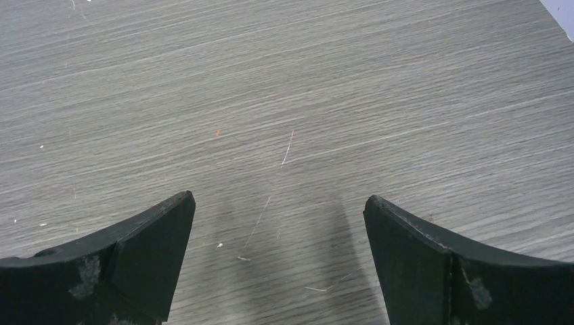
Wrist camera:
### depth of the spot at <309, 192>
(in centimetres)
~19.8 centimetres

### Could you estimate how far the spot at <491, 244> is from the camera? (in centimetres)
~17.7 centimetres

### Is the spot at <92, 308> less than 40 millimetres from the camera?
No

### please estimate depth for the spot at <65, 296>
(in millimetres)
~63 millimetres

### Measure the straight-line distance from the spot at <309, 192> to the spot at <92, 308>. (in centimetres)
~14.3 centimetres

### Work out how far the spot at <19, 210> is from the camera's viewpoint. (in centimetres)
~20.7 centimetres

